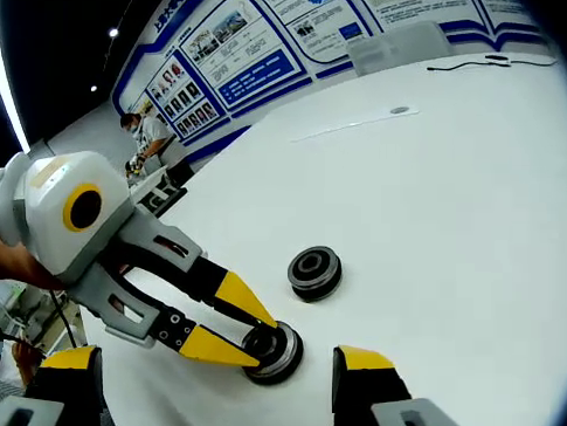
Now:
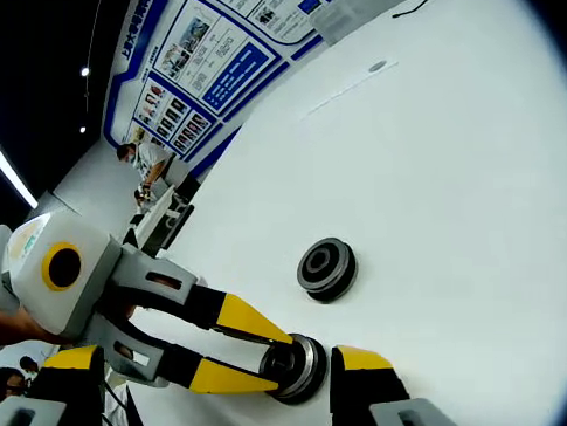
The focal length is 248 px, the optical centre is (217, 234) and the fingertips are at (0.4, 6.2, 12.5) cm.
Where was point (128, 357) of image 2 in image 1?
[121, 312]
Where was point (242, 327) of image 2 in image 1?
[237, 303]
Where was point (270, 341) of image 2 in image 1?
[258, 322]
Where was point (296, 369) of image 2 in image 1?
[277, 352]
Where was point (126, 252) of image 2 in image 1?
[139, 212]
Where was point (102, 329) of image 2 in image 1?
[99, 279]
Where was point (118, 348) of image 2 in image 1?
[113, 301]
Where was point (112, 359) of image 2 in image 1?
[105, 313]
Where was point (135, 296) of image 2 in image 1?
[137, 255]
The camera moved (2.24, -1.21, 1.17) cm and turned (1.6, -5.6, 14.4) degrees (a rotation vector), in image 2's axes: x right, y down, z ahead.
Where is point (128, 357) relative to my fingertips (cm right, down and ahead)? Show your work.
In image 1: (121, 312)
Lens distortion: too large to triangulate
Estimated depth ≈ 13.2 cm
Right of the camera ≈ -5.5 cm
Down from the camera ≈ 7.5 cm
Offset = (right, down, depth) - fingertips = (-5.5, 7.5, 13.2) - (0.4, 6.2, 12.5) = (-5.9, 1.3, 0.7) cm
Between the fingers? no
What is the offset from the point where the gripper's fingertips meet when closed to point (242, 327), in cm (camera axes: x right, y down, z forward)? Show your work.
In image 1: (237, 303)
Lens distortion: small
With the camera's turn undone = (237, 303) rotated by (-1.6, 5.6, -14.4) degrees = (280, 301)
Disparity in x = 280 - 242 = 38 px
Pixels from centre = 280 - 217 = 63 px
Depth = (focal length · move right - pixels from centre · move ahead) / disparity = (248 · 2.24 - 63 · 1.17) / 38 = (555.52 - 73.71) / 38 = 481.81 / 38 = 12.7 cm
Right of the camera ≈ 1.4 cm
Down from the camera ≈ 5.0 cm
Offset = (right, down, depth) - fingertips = (1.4, 5.0, 12.7) - (0.4, 6.2, 12.5) = (1.0, -1.2, 0.2) cm
Between the fingers? maybe
